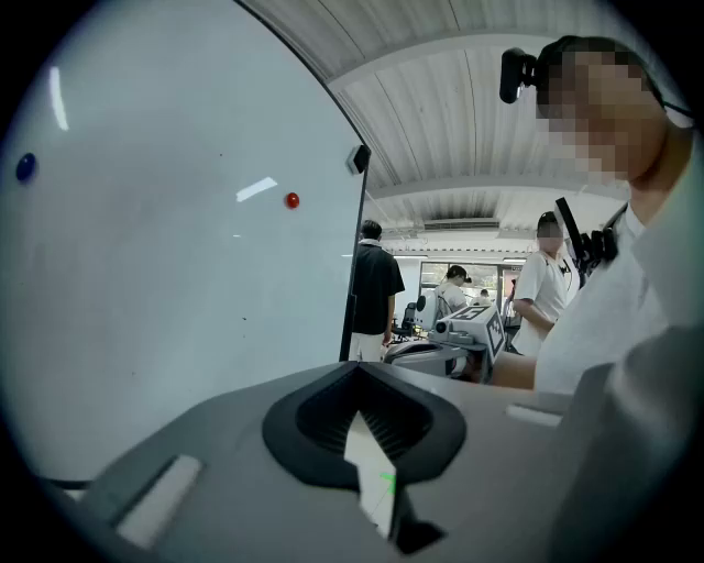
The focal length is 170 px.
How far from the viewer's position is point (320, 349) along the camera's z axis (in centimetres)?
40.0

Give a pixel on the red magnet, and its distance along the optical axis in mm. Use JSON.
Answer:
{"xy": [292, 201], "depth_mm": 288}

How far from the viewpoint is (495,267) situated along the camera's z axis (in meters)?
3.418

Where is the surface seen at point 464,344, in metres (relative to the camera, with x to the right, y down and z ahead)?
(0.148, 0.086, 0.189)

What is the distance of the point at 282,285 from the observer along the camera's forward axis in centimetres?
28.7

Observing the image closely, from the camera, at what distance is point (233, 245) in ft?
0.658

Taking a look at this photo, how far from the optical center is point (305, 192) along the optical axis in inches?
12.59

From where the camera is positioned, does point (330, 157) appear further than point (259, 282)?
Yes

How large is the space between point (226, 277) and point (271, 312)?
0.099 m

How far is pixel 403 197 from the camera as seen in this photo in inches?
92.77

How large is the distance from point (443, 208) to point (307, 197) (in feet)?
10.298

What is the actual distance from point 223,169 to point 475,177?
275.8cm

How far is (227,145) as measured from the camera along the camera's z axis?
0.527ft

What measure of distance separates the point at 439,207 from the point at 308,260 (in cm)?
313.0

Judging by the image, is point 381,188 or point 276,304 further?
point 381,188

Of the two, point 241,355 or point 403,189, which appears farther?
point 403,189

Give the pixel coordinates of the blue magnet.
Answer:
[24,168]

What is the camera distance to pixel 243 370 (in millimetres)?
213

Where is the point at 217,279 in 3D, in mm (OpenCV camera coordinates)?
(-178, -1, 182)
